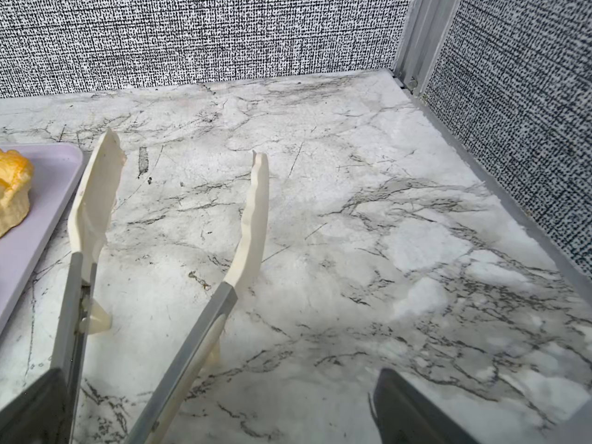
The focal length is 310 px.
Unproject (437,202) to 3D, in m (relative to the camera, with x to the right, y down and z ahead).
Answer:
(0.105, -0.015, 0.274)

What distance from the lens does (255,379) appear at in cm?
16.9

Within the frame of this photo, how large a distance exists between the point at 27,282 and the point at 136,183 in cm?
11.0

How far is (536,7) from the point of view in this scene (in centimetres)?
32.1

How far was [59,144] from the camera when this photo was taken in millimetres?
253

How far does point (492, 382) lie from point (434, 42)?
378 mm

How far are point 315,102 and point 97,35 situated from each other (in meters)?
0.289

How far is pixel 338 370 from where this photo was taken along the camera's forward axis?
180 millimetres

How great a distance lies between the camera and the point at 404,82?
1.460 ft

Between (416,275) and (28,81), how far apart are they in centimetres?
50.6

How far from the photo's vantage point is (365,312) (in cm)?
20.4

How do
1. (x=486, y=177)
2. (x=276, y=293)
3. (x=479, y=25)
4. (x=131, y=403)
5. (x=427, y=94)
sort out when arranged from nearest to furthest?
(x=131, y=403) < (x=276, y=293) < (x=486, y=177) < (x=479, y=25) < (x=427, y=94)

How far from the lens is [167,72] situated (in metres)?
0.395

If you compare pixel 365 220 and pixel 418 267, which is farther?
pixel 365 220

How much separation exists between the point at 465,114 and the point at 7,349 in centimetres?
47.7

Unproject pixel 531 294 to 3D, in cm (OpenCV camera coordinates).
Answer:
(13.6, 4.0, 22.8)

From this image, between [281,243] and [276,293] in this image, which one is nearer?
[276,293]

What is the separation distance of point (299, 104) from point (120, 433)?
1.056ft

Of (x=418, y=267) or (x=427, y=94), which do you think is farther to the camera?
(x=427, y=94)

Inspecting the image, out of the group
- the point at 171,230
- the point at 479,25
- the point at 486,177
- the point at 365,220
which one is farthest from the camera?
the point at 479,25

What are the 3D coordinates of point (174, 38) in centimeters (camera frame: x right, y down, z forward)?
(-15.8, -22.4, 37.3)

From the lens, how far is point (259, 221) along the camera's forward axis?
0.174 meters

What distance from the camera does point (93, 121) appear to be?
12.04 inches
